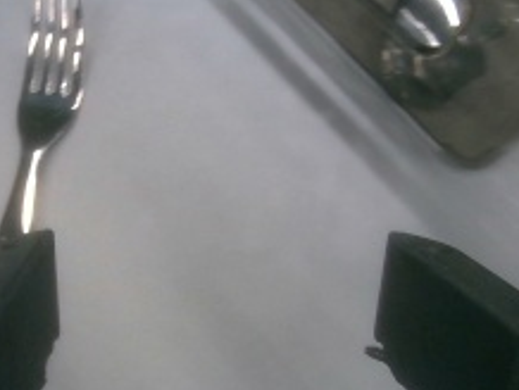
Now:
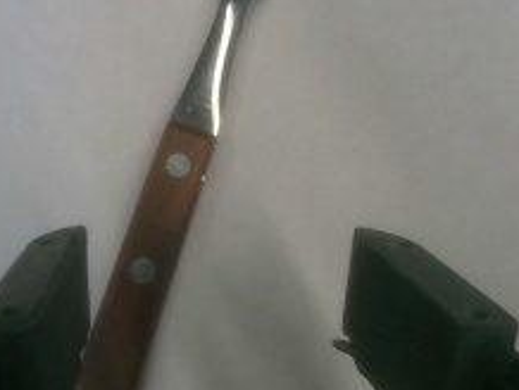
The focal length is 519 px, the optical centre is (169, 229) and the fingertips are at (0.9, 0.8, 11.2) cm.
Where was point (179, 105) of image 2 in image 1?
[5, 223]
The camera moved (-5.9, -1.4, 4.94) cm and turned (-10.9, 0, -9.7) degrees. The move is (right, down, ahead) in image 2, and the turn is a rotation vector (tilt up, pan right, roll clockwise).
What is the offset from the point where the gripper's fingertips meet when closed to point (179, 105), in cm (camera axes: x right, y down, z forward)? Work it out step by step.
Match in image 1: (5, 223)
Lens distortion: small
Without the rotation = (5, 223) rotated by (10.9, 0, 9.7) degrees = (13, 95)
Disparity in x = 13 - 179 = -166 px
Pixels from centre = 13 - 169 = -156 px
Depth = (focal length * move right - pixels from centre * move ahead) / disparity = (519 * (-5.9) - (-156) * 4.94) / (-166) = (-3062.1 - (-770.64)) / (-166) = -2291.46 / (-166) = 13.8 cm
Right of the camera = (x - centre x) * depth / focal length = (179 - 169) * 13.8 / 519 = 0.3 cm
Down from the camera = (y - centre y) * depth / focal length = (105 - 229) * 13.8 / 519 = -3.3 cm
Offset = (right, down, depth) - fingertips = (0.3, -3.3, 13.8) - (0.9, 0.8, 11.2) = (-0.6, -4.1, 2.6) cm
Between the fingers? no
